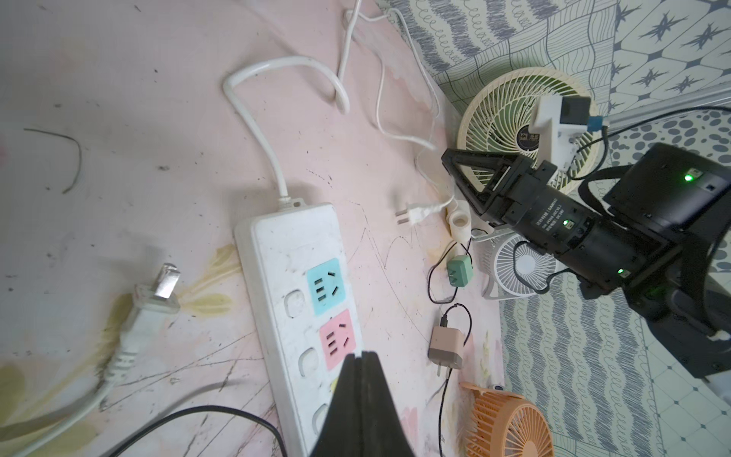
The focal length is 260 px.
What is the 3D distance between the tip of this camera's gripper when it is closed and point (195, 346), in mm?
124

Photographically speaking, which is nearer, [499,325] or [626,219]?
[626,219]

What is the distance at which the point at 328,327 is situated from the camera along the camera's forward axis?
7.93 inches

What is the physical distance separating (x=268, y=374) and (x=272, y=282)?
7.3 cm

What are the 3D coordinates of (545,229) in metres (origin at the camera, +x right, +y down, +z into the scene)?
(0.191, 0.006, 0.265)

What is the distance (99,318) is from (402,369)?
0.965 feet

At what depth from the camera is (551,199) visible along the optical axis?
263mm

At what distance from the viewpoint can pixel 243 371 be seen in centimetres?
18.0

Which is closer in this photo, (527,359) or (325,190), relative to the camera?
(325,190)

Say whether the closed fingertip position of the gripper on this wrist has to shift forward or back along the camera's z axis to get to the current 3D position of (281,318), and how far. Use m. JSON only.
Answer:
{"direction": "forward", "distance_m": 0.078}

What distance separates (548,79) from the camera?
453 mm

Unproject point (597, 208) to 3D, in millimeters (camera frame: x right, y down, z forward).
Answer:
(250, -14, 270)

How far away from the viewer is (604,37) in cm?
43.3

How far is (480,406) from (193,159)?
19.67 inches

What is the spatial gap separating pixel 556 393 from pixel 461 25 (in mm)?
788

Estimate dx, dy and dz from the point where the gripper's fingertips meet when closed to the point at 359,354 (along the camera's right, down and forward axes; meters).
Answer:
(-0.002, 0.057, 0.128)

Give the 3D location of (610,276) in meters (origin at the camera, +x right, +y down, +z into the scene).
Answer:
(0.243, 0.049, 0.249)

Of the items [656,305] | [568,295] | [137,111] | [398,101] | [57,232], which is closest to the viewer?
[57,232]

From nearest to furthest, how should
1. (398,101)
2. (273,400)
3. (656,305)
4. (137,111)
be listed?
1. (137,111)
2. (273,400)
3. (656,305)
4. (398,101)

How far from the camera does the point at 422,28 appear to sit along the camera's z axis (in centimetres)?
42.5

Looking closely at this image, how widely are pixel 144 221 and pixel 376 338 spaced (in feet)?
0.770

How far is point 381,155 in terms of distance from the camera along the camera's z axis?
33.3 centimetres

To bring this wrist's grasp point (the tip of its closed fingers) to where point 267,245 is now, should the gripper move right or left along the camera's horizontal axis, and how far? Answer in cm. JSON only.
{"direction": "left", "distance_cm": 6.3}

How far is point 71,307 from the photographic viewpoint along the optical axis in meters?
0.124

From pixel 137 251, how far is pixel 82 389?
6.4cm

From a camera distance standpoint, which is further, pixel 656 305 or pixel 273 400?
pixel 656 305

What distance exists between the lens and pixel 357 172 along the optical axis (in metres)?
0.293
